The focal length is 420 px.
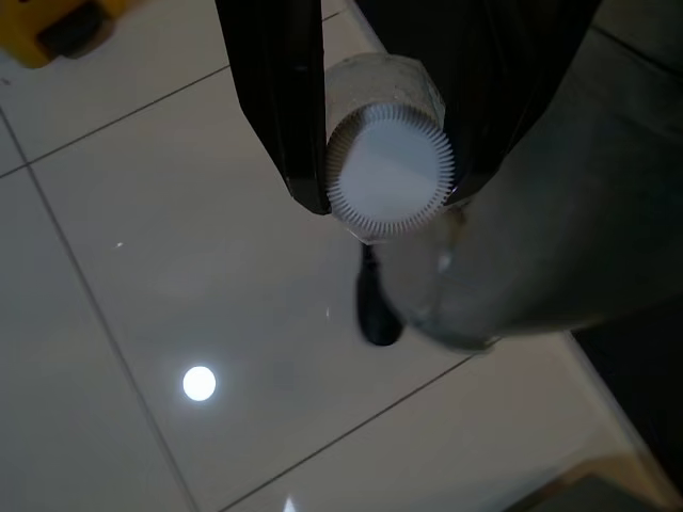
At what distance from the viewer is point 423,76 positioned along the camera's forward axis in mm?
111

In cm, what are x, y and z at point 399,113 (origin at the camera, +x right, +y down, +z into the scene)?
(1.2, -3.1, 8.8)

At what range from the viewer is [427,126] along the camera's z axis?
89mm

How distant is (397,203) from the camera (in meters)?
0.097

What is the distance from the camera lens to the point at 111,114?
62.5cm

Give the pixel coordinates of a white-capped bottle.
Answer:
(388,177)

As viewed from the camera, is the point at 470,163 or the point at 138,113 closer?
the point at 470,163

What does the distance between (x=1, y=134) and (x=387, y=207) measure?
75.8 centimetres

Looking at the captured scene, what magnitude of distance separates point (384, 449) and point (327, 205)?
1.751 feet

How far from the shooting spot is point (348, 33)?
0.637 m

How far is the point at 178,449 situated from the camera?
22.32 inches

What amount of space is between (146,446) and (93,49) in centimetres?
58.8

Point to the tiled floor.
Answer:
(160, 321)

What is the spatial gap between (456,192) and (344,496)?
56.0 centimetres

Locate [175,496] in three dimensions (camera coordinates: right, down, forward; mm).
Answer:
(-222, 312, 558)

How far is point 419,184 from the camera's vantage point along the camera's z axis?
9.5cm

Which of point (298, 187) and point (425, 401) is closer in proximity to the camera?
point (298, 187)

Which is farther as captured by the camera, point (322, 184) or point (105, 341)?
point (105, 341)

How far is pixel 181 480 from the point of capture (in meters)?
0.561
